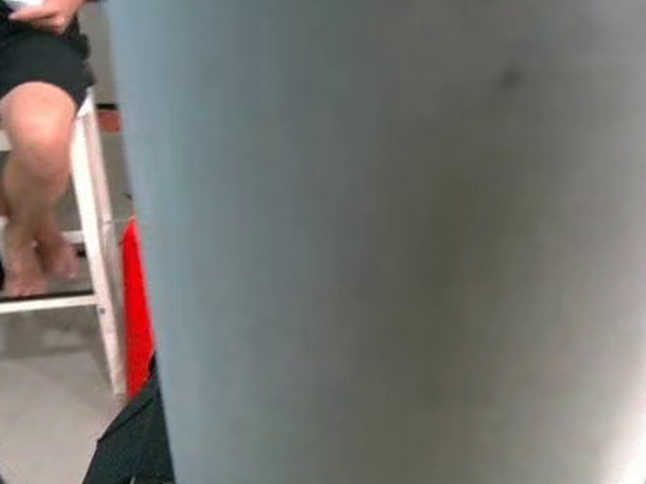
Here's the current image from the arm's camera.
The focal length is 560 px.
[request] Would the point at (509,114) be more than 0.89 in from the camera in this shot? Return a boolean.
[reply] True
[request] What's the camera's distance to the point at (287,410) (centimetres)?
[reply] I'd estimate 4.9 cm.
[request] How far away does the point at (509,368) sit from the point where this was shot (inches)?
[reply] 1.8 in or so.
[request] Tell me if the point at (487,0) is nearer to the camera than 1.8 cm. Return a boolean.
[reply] False
